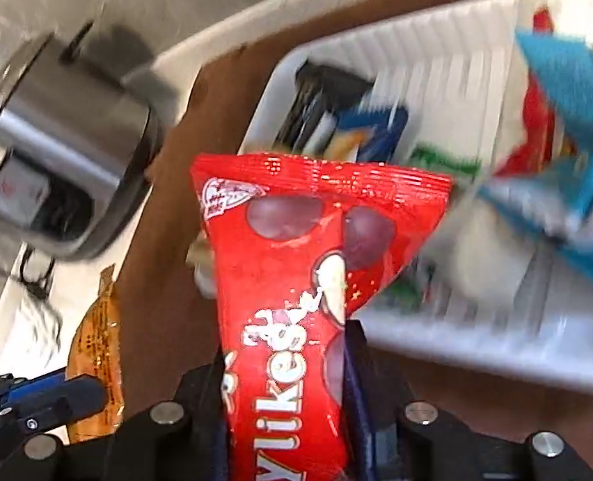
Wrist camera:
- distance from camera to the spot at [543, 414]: 0.14 m
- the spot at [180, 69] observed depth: 0.48 m
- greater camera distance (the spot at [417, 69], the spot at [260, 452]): the spot at [417, 69]
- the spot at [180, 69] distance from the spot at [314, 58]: 0.25 m
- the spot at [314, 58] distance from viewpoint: 0.30 m
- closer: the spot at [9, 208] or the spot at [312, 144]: the spot at [312, 144]
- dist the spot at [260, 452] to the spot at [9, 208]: 0.42 m
